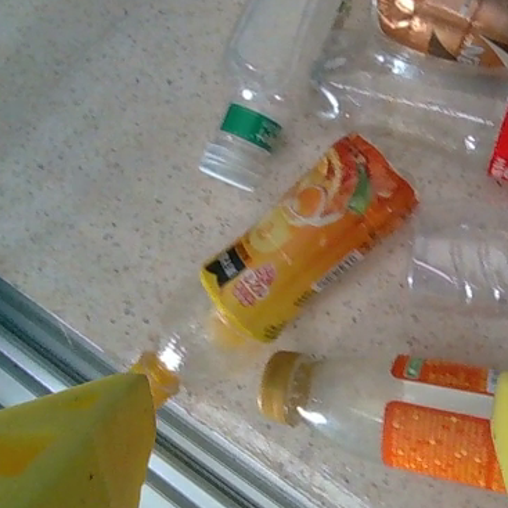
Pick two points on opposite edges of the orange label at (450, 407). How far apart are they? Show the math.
Real size ≈ 5.4 cm
Edge pixels: (439, 478), (457, 365)
Size in the image = √((457 - 439)² + (478 - 365)²) = 114 px
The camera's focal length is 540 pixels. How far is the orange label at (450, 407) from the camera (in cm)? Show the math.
Distance = focal length · real size / size in the image = 540 · 5.4 / 114 = 25.6 cm
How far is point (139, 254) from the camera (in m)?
0.385
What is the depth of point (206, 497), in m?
0.336
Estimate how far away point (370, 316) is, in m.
0.336
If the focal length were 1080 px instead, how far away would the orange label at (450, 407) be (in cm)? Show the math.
Distance = focal length · real size / size in the image = 1080 · 5.4 / 114 = 51.2 cm
